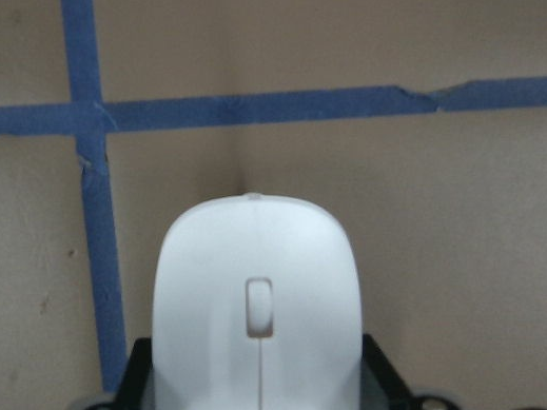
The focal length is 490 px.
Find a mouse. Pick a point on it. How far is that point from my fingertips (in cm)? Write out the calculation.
Where the fingertips would meet: pixel (252, 360), depth ≈ 16.0 cm
Mouse: pixel (257, 347), depth ≈ 13.2 cm
Ahead = object depth − fingertip depth = 13.2 − 16.0 = -2.8 cm
Right of the fingertips ≈ -0.1 cm
Down from the fingertips ≈ -1.4 cm
Distance = √(ahead² + right² + down²) = √((-2.8)² + (-0.1)² + (-1.4)²) = 3.1 cm
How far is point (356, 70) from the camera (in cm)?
16.2
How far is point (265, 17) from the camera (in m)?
0.158
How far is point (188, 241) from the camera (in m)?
0.133
